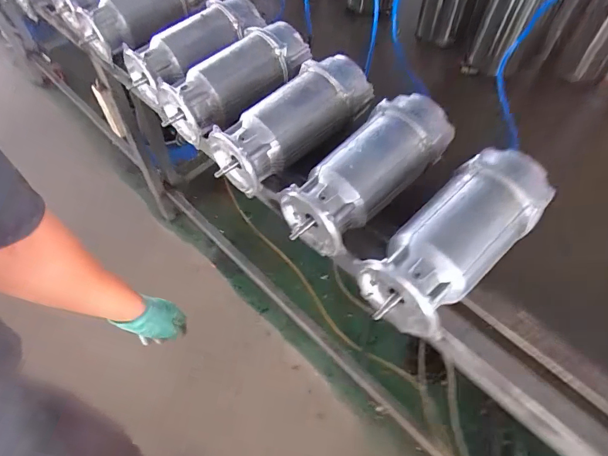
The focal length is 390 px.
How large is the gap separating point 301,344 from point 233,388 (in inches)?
10.93

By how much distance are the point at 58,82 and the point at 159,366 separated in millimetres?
1708

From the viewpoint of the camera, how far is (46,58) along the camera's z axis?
212.9 cm

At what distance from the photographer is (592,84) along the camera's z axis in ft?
3.053

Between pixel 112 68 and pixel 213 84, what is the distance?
393 millimetres

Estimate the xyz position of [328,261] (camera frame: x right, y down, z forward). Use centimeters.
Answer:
(9.0, 13.2, 155.5)

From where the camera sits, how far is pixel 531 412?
54.5 cm

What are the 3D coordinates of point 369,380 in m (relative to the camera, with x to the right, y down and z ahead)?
(0.192, 0.461, 1.211)

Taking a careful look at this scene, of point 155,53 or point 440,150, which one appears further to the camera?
point 155,53

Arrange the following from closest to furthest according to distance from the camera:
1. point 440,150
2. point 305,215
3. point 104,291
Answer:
point 104,291
point 305,215
point 440,150

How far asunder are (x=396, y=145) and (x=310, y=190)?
0.155 metres

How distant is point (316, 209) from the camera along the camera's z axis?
567 mm

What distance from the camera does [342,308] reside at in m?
1.472

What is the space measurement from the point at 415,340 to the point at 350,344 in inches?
8.40

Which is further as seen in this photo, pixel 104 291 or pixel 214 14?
pixel 214 14

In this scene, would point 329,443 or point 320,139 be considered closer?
point 320,139

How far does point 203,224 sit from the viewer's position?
1.491 metres

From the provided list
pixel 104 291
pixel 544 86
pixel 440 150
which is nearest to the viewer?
pixel 104 291

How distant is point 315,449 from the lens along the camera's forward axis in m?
1.229

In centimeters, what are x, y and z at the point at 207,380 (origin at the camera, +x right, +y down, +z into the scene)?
(-32.3, 50.9, 129.0)

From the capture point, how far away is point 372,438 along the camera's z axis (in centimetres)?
125.0

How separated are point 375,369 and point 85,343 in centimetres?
94.9

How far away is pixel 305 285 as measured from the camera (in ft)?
4.996
